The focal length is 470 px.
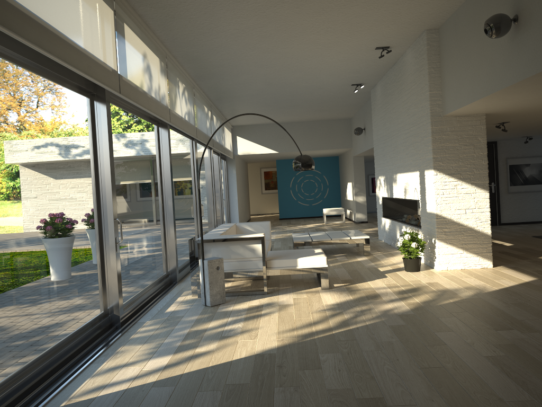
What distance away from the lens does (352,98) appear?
10439 millimetres

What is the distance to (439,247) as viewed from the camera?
5.97 metres

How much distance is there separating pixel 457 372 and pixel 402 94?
5.20 meters

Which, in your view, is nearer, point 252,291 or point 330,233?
point 252,291

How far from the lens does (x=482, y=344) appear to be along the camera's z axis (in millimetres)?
3255

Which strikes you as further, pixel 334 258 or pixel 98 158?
pixel 334 258

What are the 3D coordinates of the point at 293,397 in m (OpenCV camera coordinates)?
(0.13, 1.11, 2.61)

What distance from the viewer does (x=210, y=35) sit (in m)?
5.68

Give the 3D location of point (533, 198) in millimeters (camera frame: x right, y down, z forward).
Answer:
(6067, 36, 10858)

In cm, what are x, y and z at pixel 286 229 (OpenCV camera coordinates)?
(43, 90, 1306)

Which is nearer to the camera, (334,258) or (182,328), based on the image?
(182,328)

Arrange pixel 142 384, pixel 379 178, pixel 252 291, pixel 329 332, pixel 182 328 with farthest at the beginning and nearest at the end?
pixel 379 178, pixel 252 291, pixel 182 328, pixel 329 332, pixel 142 384

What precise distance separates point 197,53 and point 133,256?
3.01 metres

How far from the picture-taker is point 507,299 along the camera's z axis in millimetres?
4394

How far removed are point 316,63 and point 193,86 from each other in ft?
7.07

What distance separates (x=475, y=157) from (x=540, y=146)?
613cm

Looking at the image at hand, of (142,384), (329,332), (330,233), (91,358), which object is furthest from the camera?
(330,233)

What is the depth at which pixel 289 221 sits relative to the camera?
16.3 meters

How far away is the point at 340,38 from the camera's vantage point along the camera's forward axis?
6.07 metres

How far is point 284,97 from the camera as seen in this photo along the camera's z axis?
9799 millimetres

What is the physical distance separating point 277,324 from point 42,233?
2.00 metres

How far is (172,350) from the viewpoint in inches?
139

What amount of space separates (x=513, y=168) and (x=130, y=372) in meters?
10.3
